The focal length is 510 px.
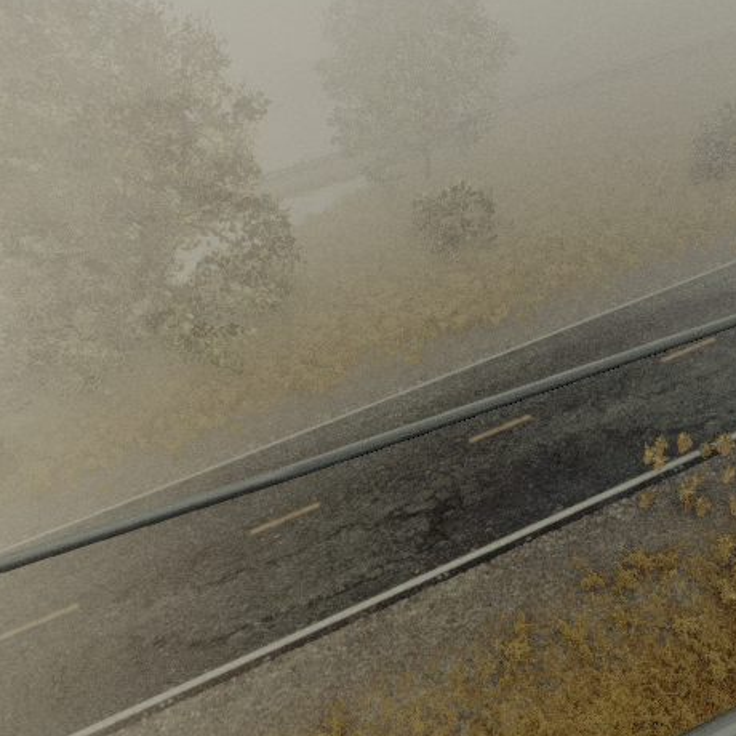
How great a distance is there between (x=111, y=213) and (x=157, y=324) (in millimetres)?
4684

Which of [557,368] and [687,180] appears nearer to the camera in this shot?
[557,368]

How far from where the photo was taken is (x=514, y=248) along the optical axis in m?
26.4

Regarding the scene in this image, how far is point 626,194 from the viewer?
2837 cm

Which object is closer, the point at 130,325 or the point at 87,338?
the point at 130,325

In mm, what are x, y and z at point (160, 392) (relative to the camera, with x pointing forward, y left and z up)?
(22449, 8802, -1121)

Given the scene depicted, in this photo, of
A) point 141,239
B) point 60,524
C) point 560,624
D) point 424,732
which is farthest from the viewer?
point 141,239

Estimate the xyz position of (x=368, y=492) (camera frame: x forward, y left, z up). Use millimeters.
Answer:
(15745, -60, -3878)

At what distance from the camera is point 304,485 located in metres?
16.6

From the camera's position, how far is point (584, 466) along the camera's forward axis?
14677 mm

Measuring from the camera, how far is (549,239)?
26275 mm

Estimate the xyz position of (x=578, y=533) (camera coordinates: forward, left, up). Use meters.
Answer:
(13.31, -5.70, -4.49)

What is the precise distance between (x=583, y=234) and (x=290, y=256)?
1481 centimetres

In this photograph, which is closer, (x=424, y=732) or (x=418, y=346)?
(x=424, y=732)

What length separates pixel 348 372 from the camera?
838 inches

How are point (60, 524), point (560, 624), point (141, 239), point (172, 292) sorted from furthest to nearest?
1. point (172, 292)
2. point (141, 239)
3. point (60, 524)
4. point (560, 624)

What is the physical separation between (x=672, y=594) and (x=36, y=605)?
689 inches

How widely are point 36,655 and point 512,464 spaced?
46.9ft

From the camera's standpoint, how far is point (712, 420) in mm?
14900
